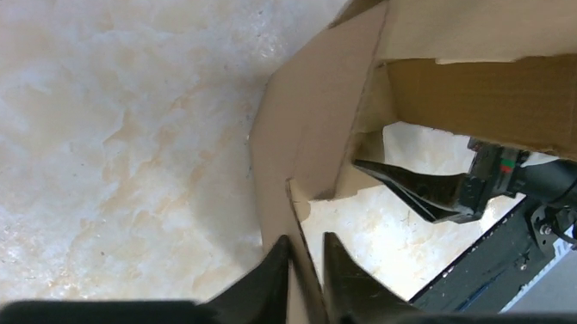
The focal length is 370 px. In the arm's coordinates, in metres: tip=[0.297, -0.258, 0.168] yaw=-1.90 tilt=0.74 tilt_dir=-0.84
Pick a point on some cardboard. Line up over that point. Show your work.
Cardboard: at (556, 89)
Where the gripper would land: (227, 174)
Gap right in the image ≈ 0.100 m
Gap up in the image ≈ 0.061 m
Image right, in the arm's axes = (cos(yaw), sin(yaw)) = (cos(-1.90), sin(-1.90)) = (-0.323, -0.946)
Image up, in the arm's axes = (-sin(yaw), cos(yaw)) = (0.946, -0.323)
Move = gap right · image right + gap up · image up = 0.100 · (-0.323, -0.946) + 0.061 · (0.946, -0.323) = (0.025, -0.114) m
New position = tip + move = (0.297, -0.258) + (0.025, -0.114) = (0.322, -0.372) m
Length of the move = √(0.025² + (-0.114)²) = 0.117 m
Lined up to begin with (within 0.02 m)? 0.117 ≥ 0.02, so no
